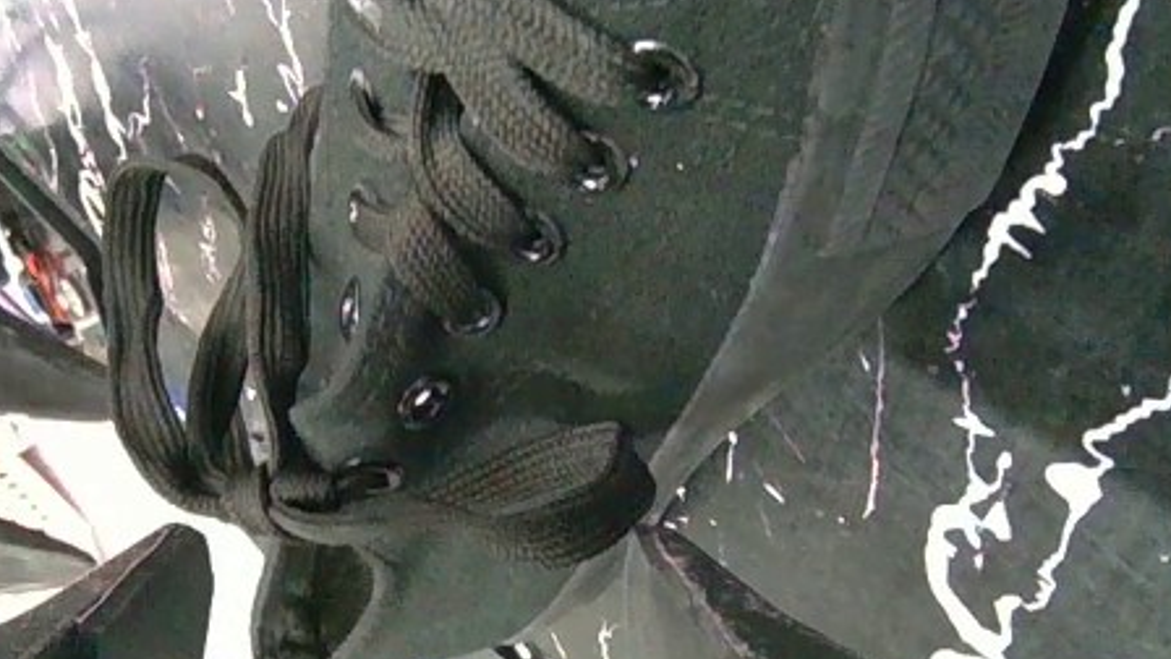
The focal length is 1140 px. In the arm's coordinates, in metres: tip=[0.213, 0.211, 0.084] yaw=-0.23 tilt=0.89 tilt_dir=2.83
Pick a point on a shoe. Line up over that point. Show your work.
Shoe: at (641, 152)
Spot straight below the gripper: (498, 488)
Error right in the image: about 0.004 m
Error up in the image: about 0.049 m
Image right, in the arm's axes = (cos(yaw), sin(yaw)) = (cos(-0.23), sin(-0.23)) = (0.974, -0.228)
Image up, in the arm's axes = (-sin(yaw), cos(yaw)) = (0.228, 0.974)
Move = error right * image right + error up * image up = 0.004 * (0.974, -0.228) + 0.049 * (0.228, 0.974) = (0.015, 0.047) m
Goal = tip + move = (0.213, 0.211) + (0.015, 0.047) = (0.228, 0.258) m
Distance to move = sqrt(0.015^2 + 0.047^2) = 0.049 m
Lined up already (within 0.02 m)? 0.049 >= 0.02, so no
